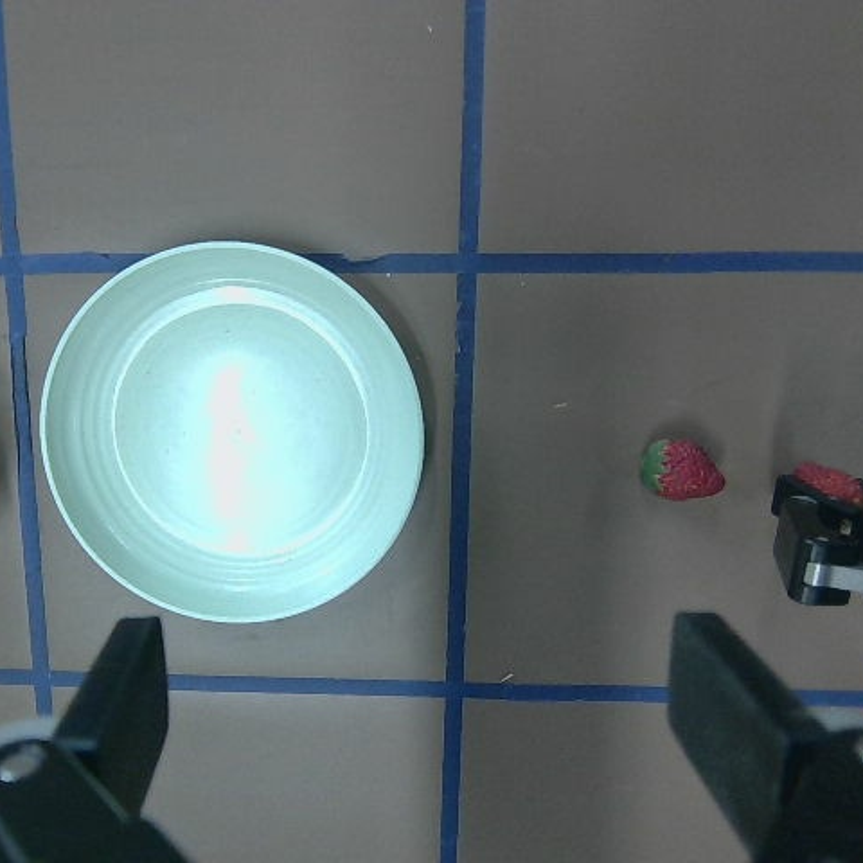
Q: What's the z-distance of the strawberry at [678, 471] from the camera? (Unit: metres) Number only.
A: 0.414
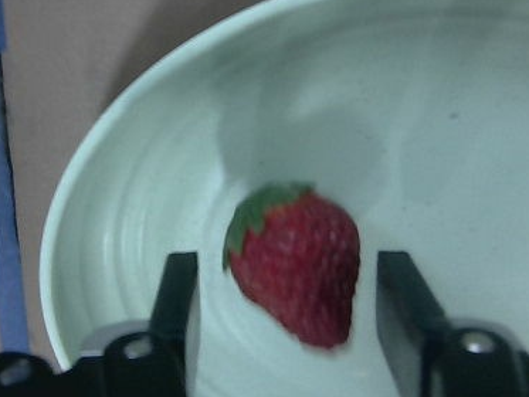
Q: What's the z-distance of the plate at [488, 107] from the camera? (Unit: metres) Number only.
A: 0.147
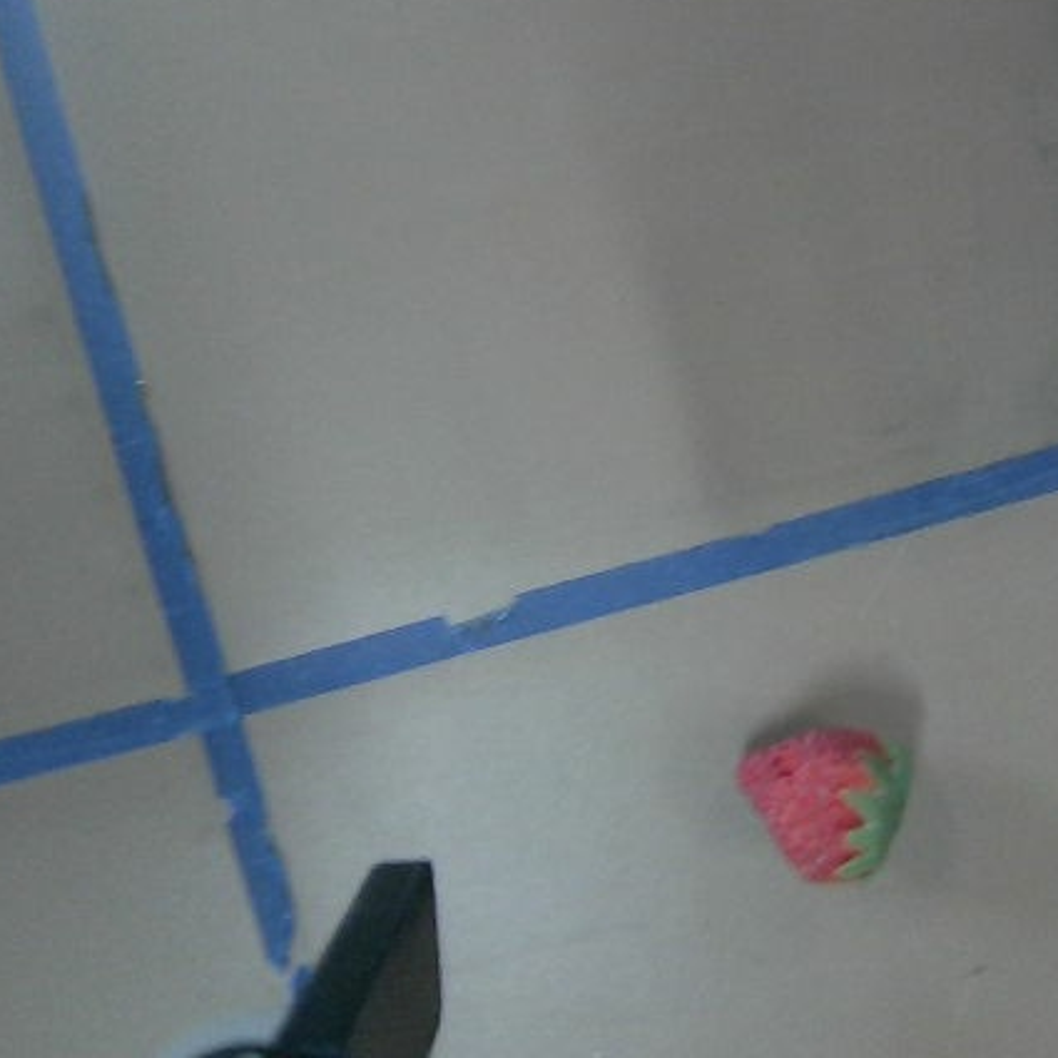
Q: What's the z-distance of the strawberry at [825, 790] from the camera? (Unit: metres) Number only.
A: 0.235
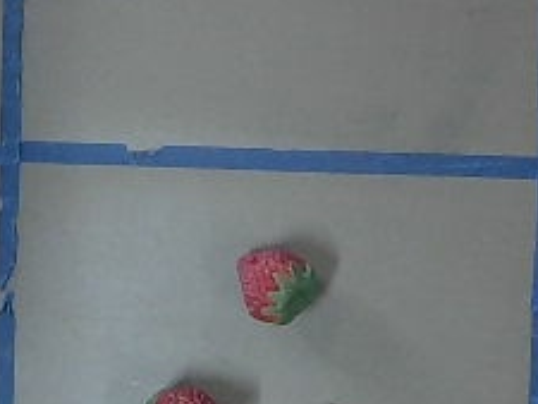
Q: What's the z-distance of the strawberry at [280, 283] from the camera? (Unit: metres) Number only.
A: 0.468
